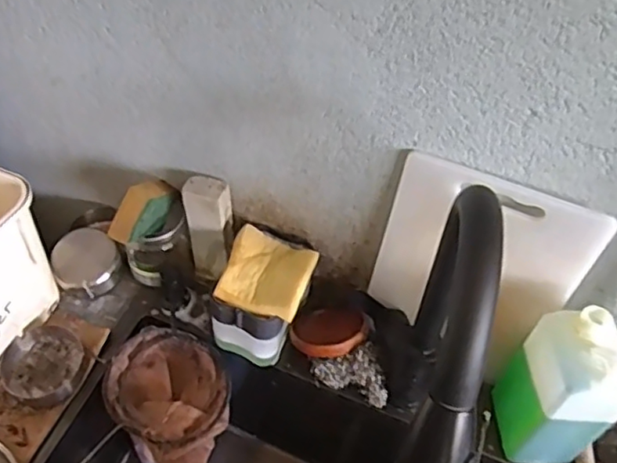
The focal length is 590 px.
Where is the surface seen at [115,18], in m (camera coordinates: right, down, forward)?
(-0.214, -0.235, 0.621)

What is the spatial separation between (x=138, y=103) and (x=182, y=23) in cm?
16.1

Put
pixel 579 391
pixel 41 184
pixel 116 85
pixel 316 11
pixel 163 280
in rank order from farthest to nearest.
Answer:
pixel 41 184 > pixel 163 280 > pixel 116 85 > pixel 579 391 > pixel 316 11

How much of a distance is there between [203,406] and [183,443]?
0.173 feet

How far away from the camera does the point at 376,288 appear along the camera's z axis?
0.753 meters

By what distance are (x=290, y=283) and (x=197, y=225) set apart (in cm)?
16.4

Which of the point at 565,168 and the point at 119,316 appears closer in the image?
the point at 565,168

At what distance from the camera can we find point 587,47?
48.6 centimetres

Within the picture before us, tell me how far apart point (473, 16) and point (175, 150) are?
408 mm

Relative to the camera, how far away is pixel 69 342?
2.491 feet

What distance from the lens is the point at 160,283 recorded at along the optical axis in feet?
2.597

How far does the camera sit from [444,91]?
1.811 feet

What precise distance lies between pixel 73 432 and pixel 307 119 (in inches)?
21.72

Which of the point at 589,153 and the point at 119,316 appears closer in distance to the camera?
the point at 589,153

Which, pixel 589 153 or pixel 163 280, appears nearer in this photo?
pixel 589 153

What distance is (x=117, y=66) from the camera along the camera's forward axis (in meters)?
0.673

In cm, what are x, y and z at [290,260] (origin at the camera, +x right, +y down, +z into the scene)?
(-2.5, 3.4, 72.2)

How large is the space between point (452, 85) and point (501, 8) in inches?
3.19

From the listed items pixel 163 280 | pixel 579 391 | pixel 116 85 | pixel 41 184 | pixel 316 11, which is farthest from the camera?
pixel 41 184

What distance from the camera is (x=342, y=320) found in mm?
819

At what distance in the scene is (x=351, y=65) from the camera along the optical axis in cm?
56.0

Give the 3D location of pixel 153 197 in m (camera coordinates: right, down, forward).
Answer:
(-0.198, -0.044, 0.733)

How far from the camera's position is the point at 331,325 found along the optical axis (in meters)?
0.815
